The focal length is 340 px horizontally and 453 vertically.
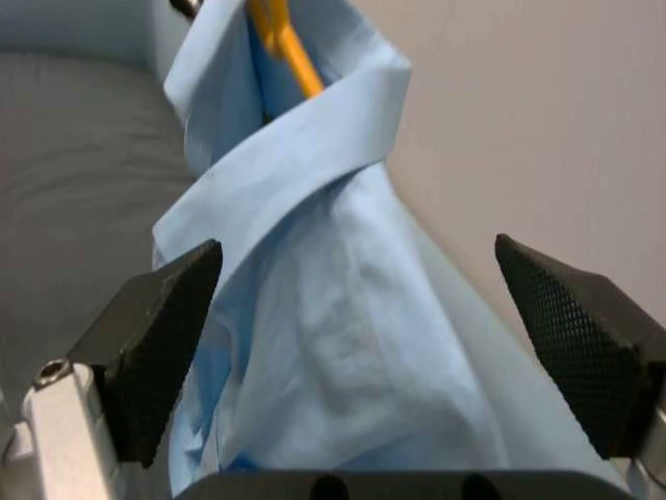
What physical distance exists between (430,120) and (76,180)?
78.2 cm

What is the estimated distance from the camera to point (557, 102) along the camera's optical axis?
54.2cm

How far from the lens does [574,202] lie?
0.54 metres

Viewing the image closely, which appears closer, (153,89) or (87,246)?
(87,246)

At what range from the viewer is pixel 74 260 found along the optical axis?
64.5 cm

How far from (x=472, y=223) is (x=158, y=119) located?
0.98m

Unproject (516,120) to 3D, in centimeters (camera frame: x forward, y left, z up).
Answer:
(58.8, -32.4, 16.2)

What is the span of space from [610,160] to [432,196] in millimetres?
299

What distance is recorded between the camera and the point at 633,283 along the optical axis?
0.50 metres

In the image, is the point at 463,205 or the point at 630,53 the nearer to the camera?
the point at 630,53

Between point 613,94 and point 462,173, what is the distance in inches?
9.50

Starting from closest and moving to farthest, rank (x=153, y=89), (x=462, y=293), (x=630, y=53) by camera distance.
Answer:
(x=630, y=53) → (x=462, y=293) → (x=153, y=89)

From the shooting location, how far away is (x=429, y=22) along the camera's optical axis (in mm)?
660

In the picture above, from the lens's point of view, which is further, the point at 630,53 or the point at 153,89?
the point at 153,89

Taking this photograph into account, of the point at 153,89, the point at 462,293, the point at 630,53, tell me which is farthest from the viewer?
the point at 153,89

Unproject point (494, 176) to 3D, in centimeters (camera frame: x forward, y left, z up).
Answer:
(63.2, -30.7, 9.6)

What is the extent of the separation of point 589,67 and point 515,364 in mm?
377

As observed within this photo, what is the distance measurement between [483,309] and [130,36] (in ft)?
4.40

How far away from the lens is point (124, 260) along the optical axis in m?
0.69

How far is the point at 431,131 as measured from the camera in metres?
0.70

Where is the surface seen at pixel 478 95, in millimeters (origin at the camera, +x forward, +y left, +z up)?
(625, -273, 207)

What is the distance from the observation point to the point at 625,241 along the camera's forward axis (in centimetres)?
49.7

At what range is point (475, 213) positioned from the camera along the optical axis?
0.67 m
